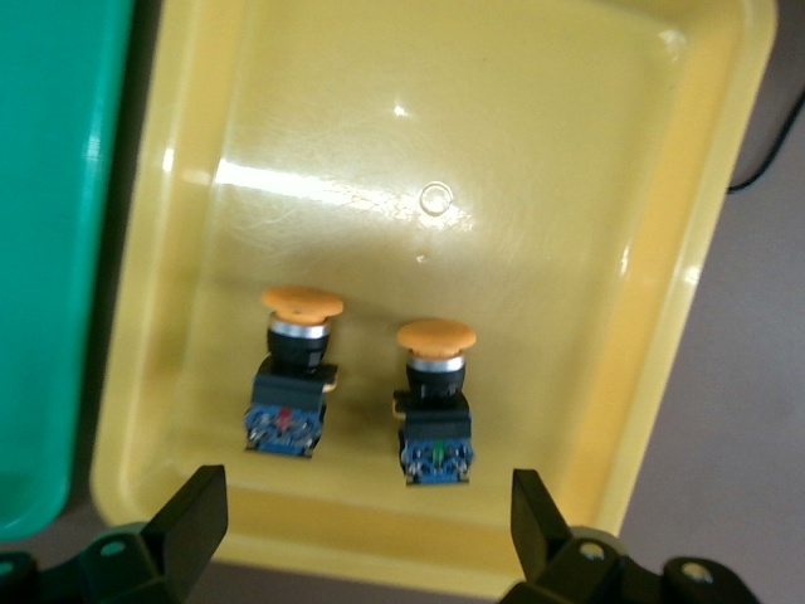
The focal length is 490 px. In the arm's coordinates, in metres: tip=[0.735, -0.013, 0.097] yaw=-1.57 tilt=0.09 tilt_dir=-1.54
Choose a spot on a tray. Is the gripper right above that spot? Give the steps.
Tray: at (566, 132)
Where the gripper would land: (366, 394)
Gap right in the picture ≈ 0.106 m
Gap up in the picture ≈ 0.136 m
Picture right, in the arm's axes = (cos(yaw), sin(yaw)) = (cos(-1.57), sin(-1.57)) = (0.001, -1.000)
Picture up, in the arm's axes = (-sin(yaw), cos(yaw)) = (1.000, 0.001)
Move = gap right × picture right + gap up × picture up = 0.106 × (0.001, -1.000) + 0.136 × (1.000, 0.001) = (0.136, -0.106) m
Target = tip + move = (0.735, -0.013) + (0.136, -0.106) = (0.871, -0.119) m
Distance to move = √(0.136² + (-0.106)²) = 0.172 m
Lined up (within 0.02 m)? 0.172 ≥ 0.02, so no
